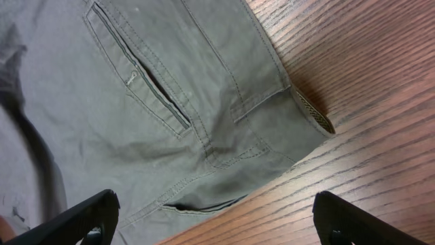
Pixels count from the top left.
sideways and vertical correction to aim the gripper at the slit pocket at (147,85)? Use mm. Answer: 65 to the left, then 16 up
How much distance separates the camera from the slit pocket at (147,85)? Use mm. Digits only. Answer: 206
